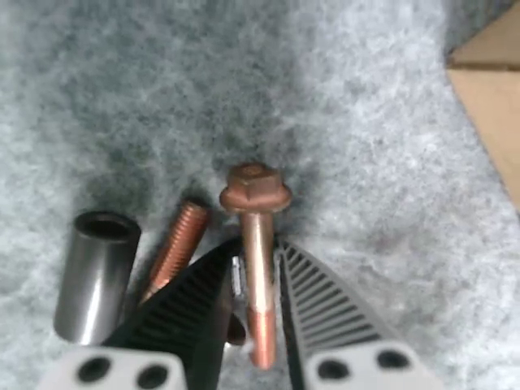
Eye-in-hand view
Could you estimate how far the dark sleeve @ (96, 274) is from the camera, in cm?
10.0
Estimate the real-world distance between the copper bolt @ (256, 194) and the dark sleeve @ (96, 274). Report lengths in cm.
4.9
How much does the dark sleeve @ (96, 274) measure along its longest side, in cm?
3.8
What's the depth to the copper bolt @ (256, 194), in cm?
9.9
